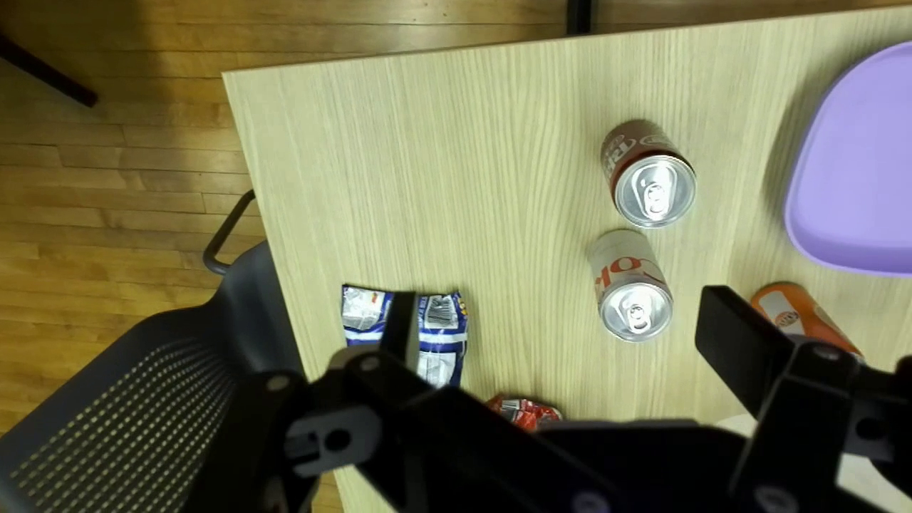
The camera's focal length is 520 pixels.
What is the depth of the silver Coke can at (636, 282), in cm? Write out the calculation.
True size ≈ 5.4 cm
Edges: (596, 298), (661, 273)
Size in the image = √((661 - 596)² + (298 - 273)²) = 70 px
Distance = focal length · true size / size in the image = 520 · 5.4 / 70 = 40.1 cm
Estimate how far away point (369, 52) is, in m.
1.17
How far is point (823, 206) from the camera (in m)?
0.45
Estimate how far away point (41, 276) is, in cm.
158.4
